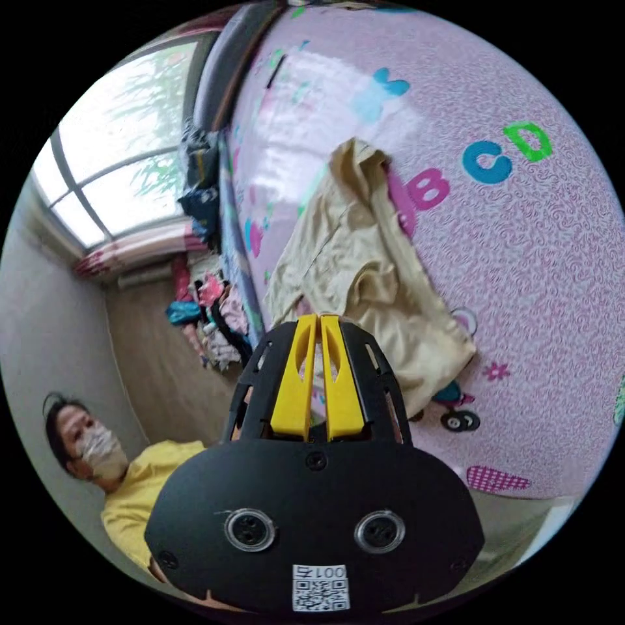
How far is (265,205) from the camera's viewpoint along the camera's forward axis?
20.36 inches

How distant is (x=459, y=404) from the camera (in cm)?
17.1

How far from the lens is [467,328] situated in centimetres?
15.4

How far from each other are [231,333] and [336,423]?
1.263m

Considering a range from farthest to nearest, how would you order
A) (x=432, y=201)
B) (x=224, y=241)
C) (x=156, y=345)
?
(x=156, y=345), (x=224, y=241), (x=432, y=201)

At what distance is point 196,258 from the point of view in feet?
7.894

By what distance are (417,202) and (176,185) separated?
3.664 metres

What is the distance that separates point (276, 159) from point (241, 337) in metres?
1.024

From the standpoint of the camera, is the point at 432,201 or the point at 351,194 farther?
the point at 351,194

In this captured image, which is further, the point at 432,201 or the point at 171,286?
the point at 171,286

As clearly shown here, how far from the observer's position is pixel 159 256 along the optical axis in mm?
2193

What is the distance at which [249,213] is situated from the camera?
2.259 ft

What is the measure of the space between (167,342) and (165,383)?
0.694 meters

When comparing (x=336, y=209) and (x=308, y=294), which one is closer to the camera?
(x=336, y=209)

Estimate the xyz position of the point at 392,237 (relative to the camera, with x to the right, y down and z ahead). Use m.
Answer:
(0.095, -0.100, 0.200)

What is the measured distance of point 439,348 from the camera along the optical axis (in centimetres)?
17.4

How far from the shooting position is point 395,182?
0.173 metres

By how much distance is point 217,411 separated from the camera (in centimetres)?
257.4

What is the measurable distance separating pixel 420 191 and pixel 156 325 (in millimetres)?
3666

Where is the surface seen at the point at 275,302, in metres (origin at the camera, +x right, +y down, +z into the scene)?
(-0.137, -0.057, 0.612)

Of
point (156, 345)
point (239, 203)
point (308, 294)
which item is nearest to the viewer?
point (308, 294)

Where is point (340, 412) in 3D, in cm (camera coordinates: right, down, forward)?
(0.9, 3.5, 6.4)

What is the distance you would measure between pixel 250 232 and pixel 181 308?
2292 mm
